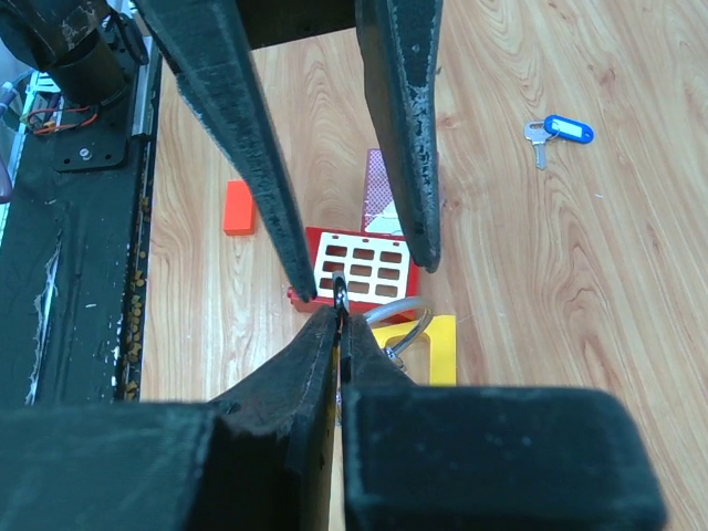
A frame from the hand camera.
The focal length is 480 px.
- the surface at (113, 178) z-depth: 45.6 cm.
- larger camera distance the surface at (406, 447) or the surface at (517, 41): The surface at (517, 41).
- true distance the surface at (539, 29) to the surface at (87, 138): 48.5 cm.
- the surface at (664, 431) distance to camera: 34.6 cm.
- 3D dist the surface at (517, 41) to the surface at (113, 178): 43.9 cm.
